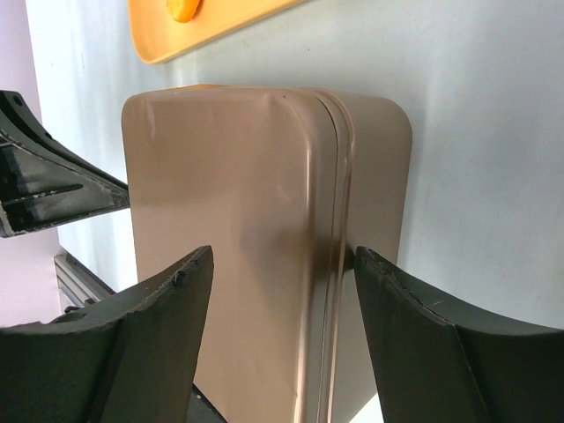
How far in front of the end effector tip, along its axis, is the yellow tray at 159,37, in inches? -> 8.9 inches
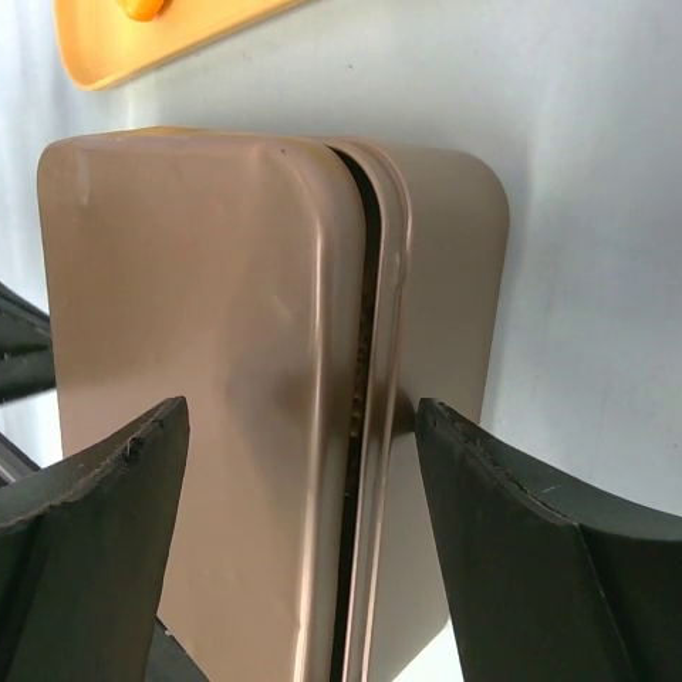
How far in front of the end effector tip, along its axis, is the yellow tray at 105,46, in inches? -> 8.9 inches
